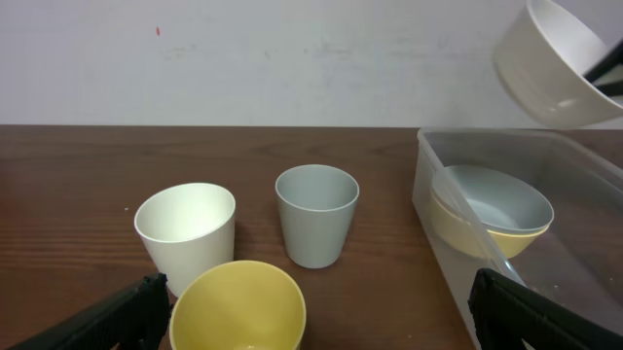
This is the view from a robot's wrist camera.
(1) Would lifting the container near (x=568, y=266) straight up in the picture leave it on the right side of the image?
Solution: Yes
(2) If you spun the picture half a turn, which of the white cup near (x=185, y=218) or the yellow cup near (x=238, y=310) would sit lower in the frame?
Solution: The white cup
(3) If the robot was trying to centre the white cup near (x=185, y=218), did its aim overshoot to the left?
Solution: No
